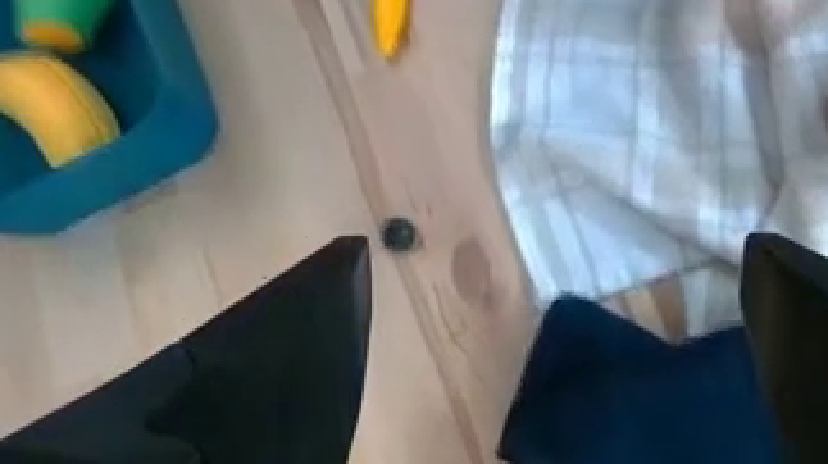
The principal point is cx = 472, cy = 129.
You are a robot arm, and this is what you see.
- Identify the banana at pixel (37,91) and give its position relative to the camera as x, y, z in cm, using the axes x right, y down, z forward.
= (-21.0, -1.6, 38.3)
